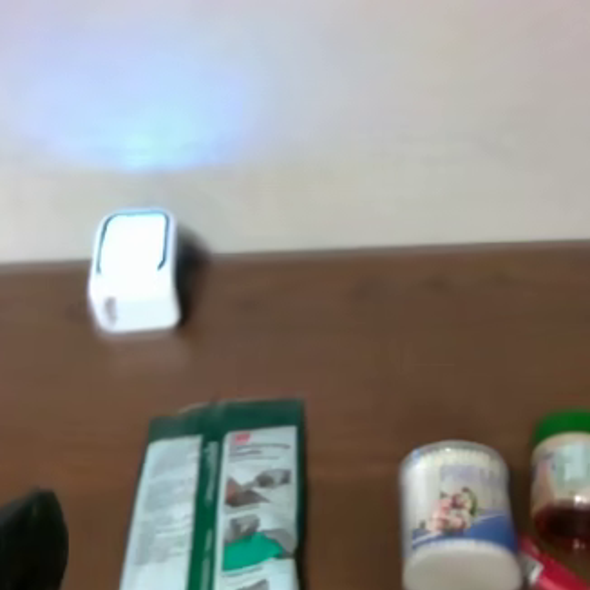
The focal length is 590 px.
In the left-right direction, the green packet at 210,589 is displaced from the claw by 3.8 inches left.
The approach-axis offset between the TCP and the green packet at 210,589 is 8.4 inches.
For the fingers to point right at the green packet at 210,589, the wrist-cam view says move down.
